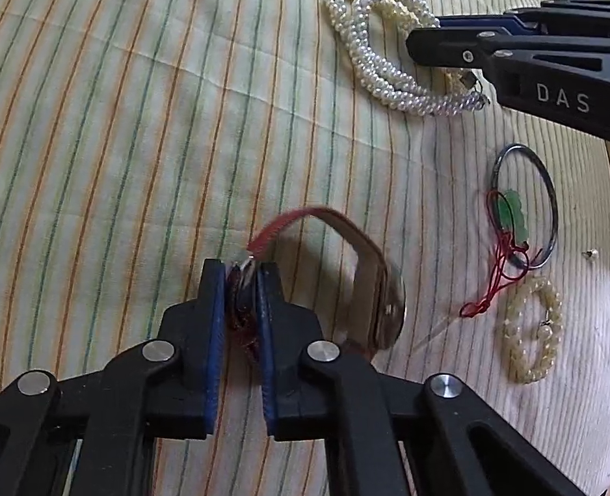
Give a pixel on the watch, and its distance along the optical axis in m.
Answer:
(366, 288), 0.141 m

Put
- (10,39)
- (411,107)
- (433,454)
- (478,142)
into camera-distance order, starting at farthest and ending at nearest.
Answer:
(478,142) → (411,107) → (10,39) → (433,454)

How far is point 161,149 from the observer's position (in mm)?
124

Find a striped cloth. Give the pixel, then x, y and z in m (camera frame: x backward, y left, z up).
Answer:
(40, 85), at (-0.105, 0.088, 0.052)

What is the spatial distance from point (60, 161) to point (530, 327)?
237mm

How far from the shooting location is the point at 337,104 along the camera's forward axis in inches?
6.16

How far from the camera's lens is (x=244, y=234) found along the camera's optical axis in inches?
5.30

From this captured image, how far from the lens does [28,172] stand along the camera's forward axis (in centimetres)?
10.3

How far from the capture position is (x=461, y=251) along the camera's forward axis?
0.176m

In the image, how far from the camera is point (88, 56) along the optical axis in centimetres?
11.3

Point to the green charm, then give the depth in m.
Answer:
[512, 209], 0.193 m

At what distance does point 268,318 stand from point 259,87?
89mm

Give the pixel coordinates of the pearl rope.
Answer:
[373,53]

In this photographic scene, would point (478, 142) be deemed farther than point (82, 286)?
Yes

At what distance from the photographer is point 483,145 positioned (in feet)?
0.631

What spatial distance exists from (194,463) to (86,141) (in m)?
0.116

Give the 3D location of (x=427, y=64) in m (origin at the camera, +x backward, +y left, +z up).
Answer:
(-0.172, -0.062, 0.084)

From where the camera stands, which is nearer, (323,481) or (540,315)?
(323,481)

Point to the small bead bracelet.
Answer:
[531,327]

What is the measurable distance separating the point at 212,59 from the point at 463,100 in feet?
0.406

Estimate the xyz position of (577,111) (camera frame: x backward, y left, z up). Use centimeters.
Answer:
(-9.0, -7.9, 3.3)

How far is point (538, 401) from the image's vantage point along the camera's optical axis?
0.661 feet
